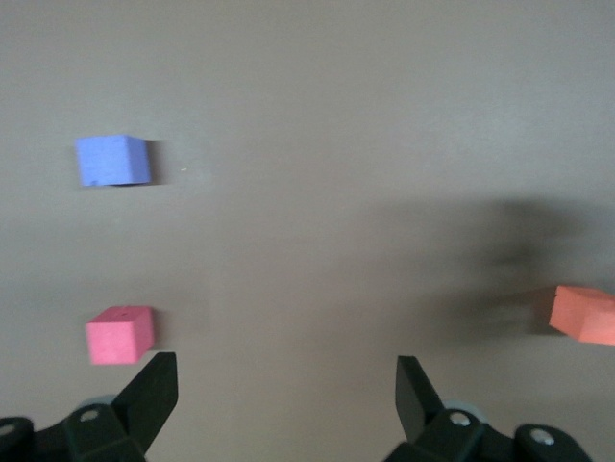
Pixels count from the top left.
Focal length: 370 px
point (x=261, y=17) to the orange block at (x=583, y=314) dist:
23 inches
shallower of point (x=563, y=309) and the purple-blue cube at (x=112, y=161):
the purple-blue cube at (x=112, y=161)
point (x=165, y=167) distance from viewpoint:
20 inches
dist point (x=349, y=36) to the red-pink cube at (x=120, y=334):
20 inches
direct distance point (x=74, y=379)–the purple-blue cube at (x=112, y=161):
14 inches
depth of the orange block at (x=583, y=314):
20 inches
